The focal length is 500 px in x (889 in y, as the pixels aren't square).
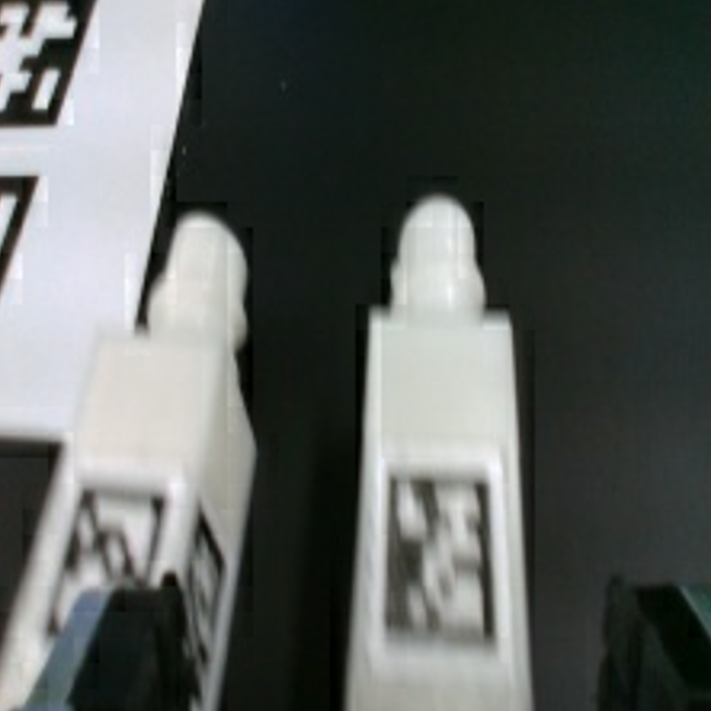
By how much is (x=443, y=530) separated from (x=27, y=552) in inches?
4.36

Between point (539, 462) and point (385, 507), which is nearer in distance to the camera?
point (385, 507)

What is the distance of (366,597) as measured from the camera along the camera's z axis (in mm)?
91

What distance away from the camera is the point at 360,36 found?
192 millimetres

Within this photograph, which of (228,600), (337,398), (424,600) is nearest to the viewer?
(424,600)

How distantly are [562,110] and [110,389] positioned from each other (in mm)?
146

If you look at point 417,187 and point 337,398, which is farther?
point 417,187

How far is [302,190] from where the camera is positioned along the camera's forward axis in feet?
0.55

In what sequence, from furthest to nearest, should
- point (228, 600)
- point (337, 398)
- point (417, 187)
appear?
point (417, 187), point (337, 398), point (228, 600)

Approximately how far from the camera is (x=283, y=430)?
14.0 centimetres

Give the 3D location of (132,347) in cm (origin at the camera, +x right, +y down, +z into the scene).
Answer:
(-5.0, -0.1, 11.4)

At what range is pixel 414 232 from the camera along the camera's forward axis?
128 millimetres

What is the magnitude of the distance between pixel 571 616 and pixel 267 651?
2.81 inches

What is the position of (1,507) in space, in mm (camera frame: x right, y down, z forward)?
(-96, 23, 139)

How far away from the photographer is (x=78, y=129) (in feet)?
0.61

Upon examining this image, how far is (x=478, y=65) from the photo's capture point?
18.2cm

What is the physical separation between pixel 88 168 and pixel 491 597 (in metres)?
0.16

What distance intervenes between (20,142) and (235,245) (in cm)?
10.5

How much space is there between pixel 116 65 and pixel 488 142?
14.1 centimetres

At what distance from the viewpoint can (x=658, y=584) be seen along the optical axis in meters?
0.12

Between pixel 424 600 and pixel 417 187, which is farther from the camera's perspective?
pixel 417 187

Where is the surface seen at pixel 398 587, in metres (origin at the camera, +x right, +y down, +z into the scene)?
(0.008, 0.023, 0.091)

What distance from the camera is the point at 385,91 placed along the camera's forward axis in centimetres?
18.1
